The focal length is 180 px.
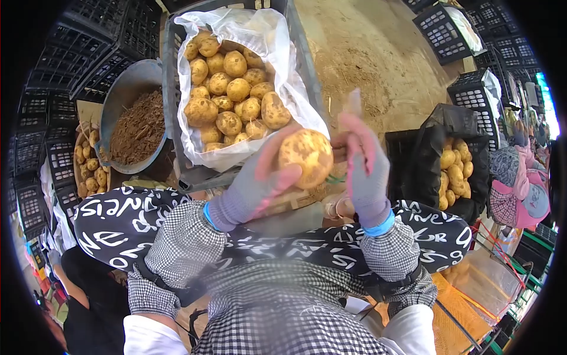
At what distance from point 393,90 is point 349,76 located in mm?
224

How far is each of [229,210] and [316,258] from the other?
0.718 feet

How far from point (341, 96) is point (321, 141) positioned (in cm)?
50.8

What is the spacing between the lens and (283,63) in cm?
33.1

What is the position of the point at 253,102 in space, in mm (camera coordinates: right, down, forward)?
(-83, -193, 414)

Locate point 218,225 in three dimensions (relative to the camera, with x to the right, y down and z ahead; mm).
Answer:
(-92, 59, 227)

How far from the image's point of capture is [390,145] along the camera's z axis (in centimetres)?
66.3

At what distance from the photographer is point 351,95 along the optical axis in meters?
0.62

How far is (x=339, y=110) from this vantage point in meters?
0.62

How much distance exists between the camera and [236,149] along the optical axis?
1.121 ft

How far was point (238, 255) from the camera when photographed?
33.2 centimetres

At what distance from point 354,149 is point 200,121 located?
365mm

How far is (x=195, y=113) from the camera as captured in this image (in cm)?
37.6

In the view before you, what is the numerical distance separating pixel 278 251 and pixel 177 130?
0.35 meters

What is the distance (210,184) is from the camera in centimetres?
35.5

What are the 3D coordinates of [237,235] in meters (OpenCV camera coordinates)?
(-0.109, 0.119, 0.379)

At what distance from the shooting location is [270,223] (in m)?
0.48

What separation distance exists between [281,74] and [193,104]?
216 mm
